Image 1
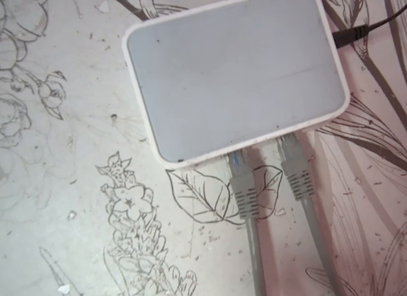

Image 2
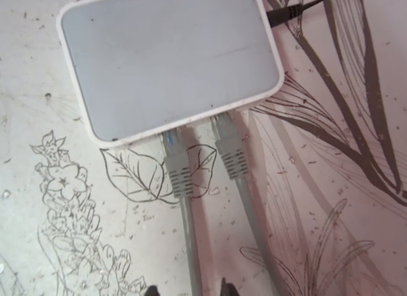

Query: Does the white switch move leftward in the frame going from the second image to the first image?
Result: No.
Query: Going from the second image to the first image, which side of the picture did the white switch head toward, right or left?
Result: Right.
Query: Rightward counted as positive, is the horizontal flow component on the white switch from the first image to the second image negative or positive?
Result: Negative.
